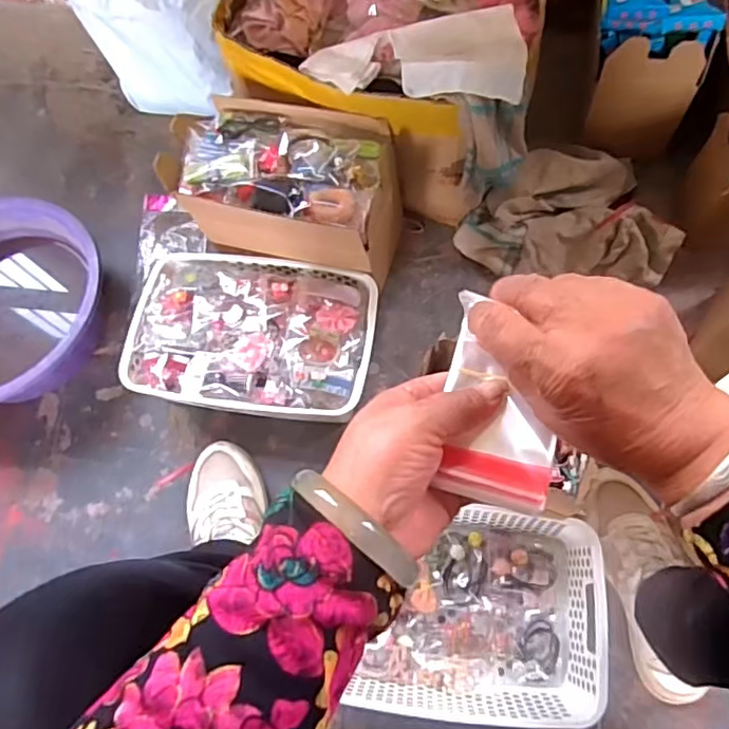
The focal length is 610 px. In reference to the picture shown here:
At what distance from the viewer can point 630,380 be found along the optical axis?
261mm

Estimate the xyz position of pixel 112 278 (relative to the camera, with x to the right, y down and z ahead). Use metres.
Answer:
(-0.366, -0.128, 0.908)

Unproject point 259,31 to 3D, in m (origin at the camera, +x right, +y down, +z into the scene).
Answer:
(-0.127, -0.406, 0.723)

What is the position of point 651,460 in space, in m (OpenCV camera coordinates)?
(0.129, 0.043, 0.274)

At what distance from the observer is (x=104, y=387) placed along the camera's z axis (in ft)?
2.849

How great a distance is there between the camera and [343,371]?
750 millimetres

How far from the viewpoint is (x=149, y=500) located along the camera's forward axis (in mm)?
807

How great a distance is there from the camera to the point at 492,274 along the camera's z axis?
0.862 m

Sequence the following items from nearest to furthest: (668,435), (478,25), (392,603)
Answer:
(668,435) < (392,603) < (478,25)

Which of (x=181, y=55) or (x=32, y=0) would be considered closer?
(x=181, y=55)

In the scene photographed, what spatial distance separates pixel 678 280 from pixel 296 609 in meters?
0.789

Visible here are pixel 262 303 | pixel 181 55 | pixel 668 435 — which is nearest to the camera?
pixel 668 435

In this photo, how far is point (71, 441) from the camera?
0.851 metres

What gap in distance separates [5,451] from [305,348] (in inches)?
17.21

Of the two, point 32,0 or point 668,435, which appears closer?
point 668,435

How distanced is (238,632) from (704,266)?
800 mm

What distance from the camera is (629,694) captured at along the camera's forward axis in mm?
690

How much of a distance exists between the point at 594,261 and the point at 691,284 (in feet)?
0.527

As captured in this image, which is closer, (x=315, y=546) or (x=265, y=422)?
(x=315, y=546)

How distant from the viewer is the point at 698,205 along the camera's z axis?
793 mm

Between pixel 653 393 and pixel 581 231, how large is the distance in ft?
1.945

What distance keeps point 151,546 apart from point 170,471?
0.091m

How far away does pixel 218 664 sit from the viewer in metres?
0.262
